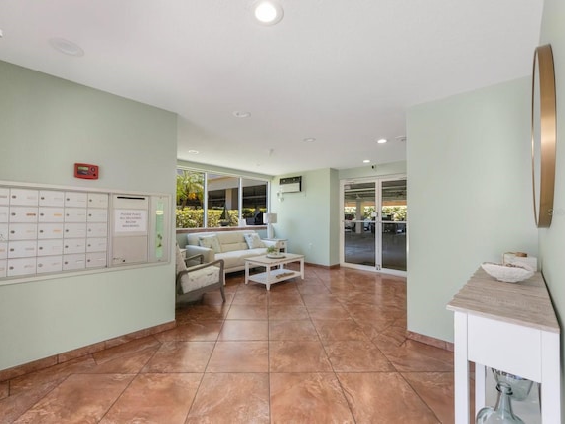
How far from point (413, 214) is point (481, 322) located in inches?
70.7

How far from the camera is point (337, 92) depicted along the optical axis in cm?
235

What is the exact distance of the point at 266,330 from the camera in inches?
109

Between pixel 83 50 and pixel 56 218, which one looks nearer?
pixel 83 50

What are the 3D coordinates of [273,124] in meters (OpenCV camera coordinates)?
(-0.12, -1.09, 3.13)

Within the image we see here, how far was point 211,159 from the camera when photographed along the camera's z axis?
16.5 ft

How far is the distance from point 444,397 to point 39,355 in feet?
10.0

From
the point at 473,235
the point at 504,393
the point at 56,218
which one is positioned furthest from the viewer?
the point at 473,235

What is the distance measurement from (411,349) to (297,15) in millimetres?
2855

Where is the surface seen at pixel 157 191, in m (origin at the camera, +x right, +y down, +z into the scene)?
(-1.34, -0.22, 2.61)

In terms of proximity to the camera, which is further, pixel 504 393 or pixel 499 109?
pixel 499 109

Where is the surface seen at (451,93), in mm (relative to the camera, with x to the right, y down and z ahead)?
(1551, -1094, 2424)

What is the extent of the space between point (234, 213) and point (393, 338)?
4710mm

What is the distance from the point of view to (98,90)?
7.26 feet

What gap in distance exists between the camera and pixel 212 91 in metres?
2.26

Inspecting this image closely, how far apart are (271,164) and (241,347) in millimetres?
3961

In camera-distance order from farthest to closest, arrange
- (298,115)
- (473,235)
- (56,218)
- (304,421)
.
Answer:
(298,115), (473,235), (56,218), (304,421)

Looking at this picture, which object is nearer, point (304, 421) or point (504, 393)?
point (504, 393)

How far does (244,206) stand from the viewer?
6.76m

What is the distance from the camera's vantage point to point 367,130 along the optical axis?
11.3ft

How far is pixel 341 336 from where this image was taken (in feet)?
8.76

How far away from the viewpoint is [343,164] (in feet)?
18.8

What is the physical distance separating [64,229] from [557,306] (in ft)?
10.1
